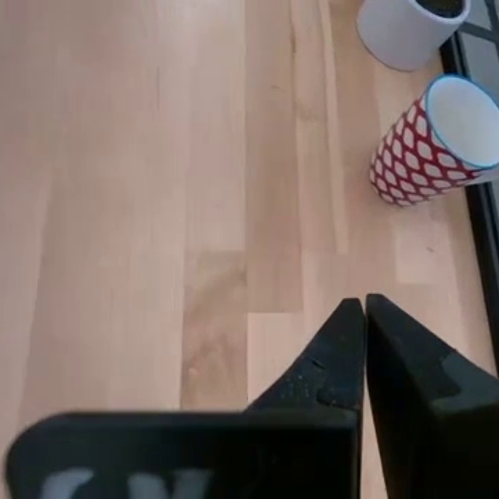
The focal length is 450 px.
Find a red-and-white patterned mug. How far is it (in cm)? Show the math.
Pixel: (448, 150)
Edge pixels: (423, 95), (451, 188)
Apparent size = √((451 − 423)² + (188 − 95)²) = 97 px
Actual size ≈ 7.7 cm
Distance = focal length × actual size ÷ apparent size = 450 × 7.7 ÷ 97 = 35.7 cm
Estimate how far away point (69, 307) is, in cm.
29.1
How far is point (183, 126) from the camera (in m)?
0.366
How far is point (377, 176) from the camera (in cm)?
41.3
